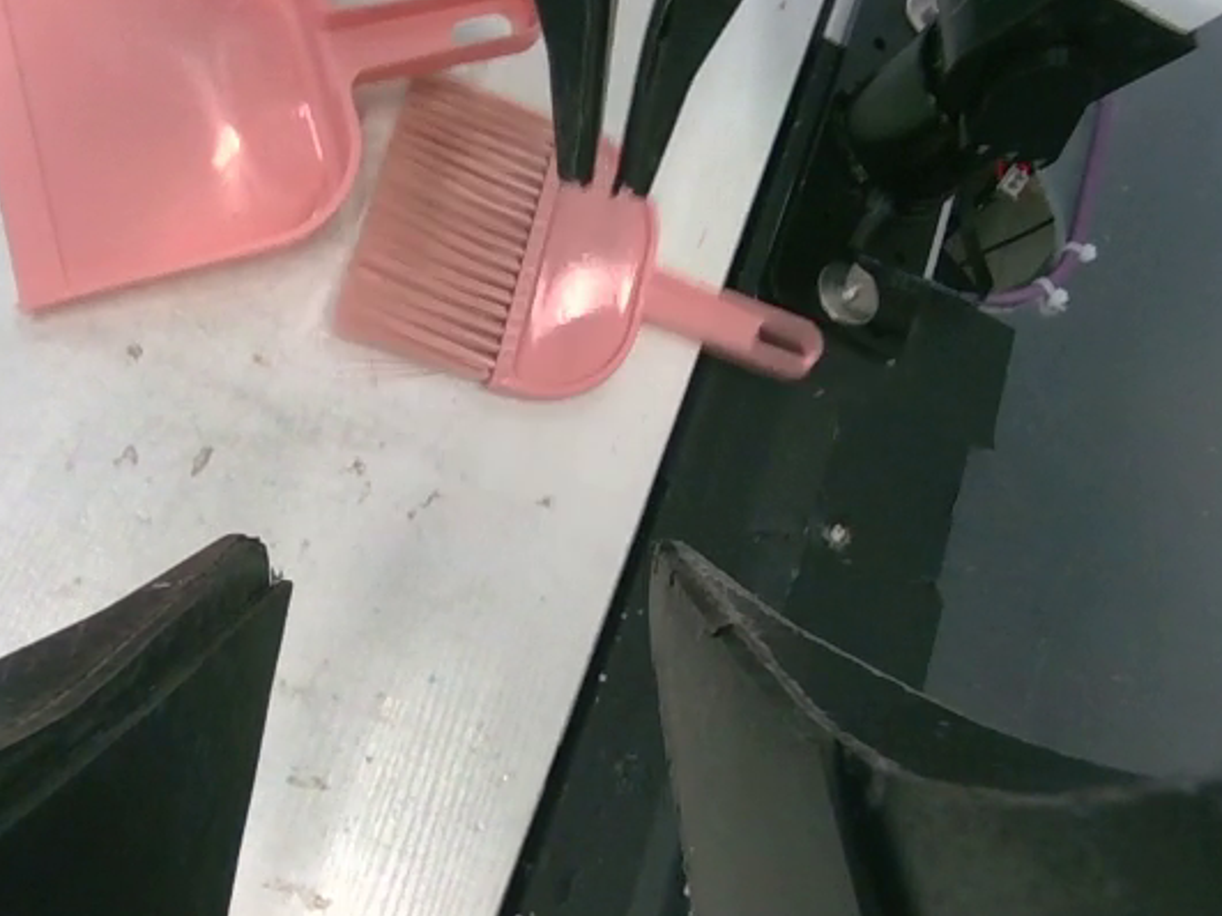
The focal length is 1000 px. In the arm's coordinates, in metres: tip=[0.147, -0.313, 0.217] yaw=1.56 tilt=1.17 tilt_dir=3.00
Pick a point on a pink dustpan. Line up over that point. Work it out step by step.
Pink dustpan: at (169, 51)
Going straight down, the gripper lands at: (299, 645)
Gap right in the picture ≈ -0.062 m
Gap up in the picture ≈ 0.215 m
Picture right, in the arm's axes = (cos(yaw), sin(yaw)) = (cos(1.56), sin(1.56)) = (0.011, 1.000)
Picture up, in the arm's axes = (-sin(yaw), cos(yaw)) = (-1.000, 0.011)
Move = gap right × picture right + gap up × picture up = -0.062 × (0.011, 1.000) + 0.215 × (-1.000, 0.011) = (-0.216, -0.060) m
New position = tip + move = (0.147, -0.313) + (-0.216, -0.060) = (-0.069, -0.373) m
Length of the move = √((-0.216)² + (-0.060)²) = 0.224 m
Lined up before moving (within 0.02 m)? 0.224 ≥ 0.02, so no
